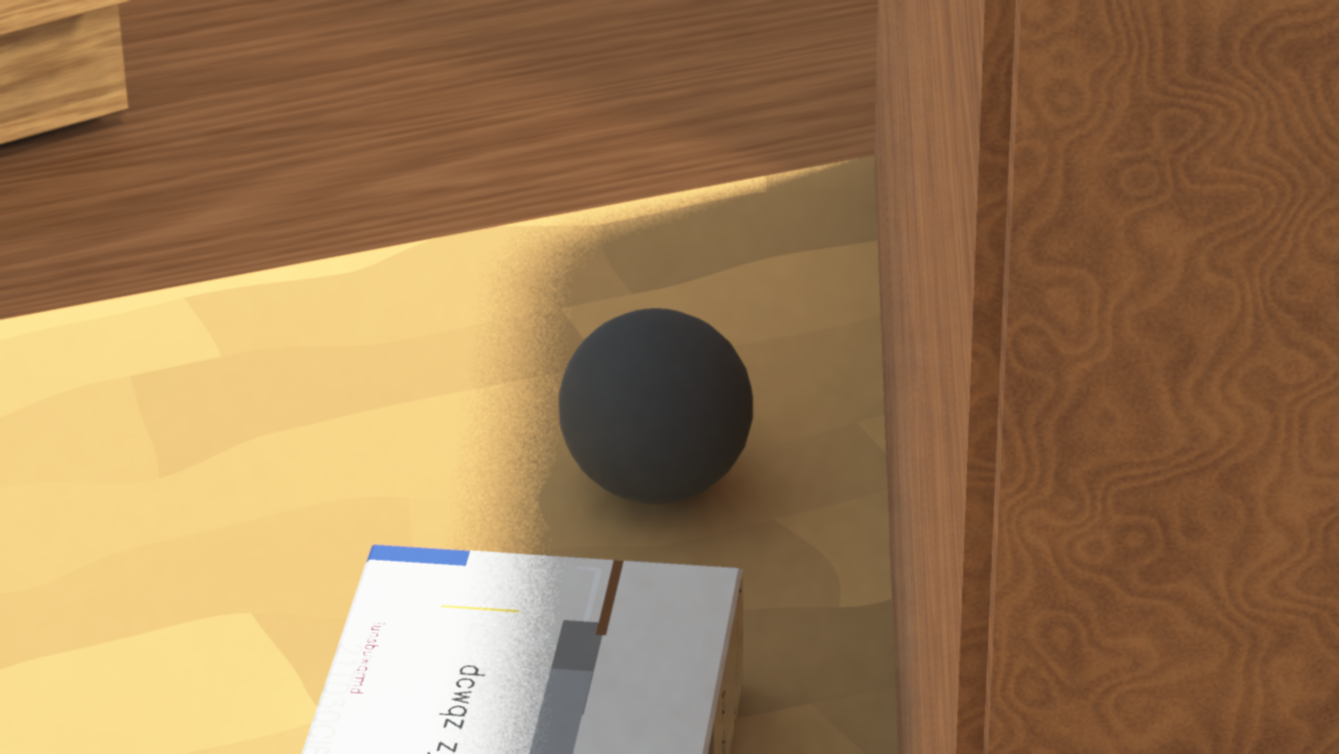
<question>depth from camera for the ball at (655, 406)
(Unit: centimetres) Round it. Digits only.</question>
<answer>76</answer>
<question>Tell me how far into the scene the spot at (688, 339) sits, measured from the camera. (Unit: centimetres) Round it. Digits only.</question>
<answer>77</answer>
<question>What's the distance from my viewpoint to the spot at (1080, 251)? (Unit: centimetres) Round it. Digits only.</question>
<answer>44</answer>
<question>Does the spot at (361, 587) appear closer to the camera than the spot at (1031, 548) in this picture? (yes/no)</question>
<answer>No.</answer>
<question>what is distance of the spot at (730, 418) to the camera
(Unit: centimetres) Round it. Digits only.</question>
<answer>77</answer>
